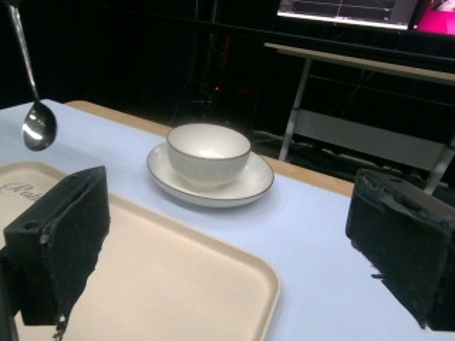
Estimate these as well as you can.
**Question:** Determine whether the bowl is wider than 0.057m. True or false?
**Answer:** True

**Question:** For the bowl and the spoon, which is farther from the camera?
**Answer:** The bowl is deeper.

